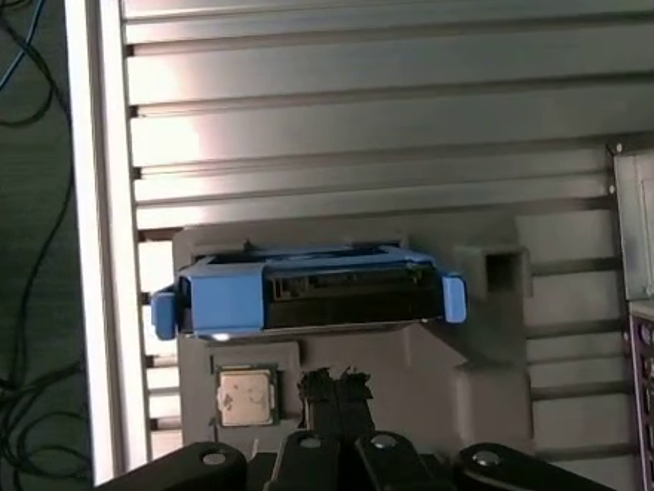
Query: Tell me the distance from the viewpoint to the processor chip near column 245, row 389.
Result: Estimated at 34.9 cm.
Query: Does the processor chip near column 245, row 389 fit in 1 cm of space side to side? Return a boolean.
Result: False
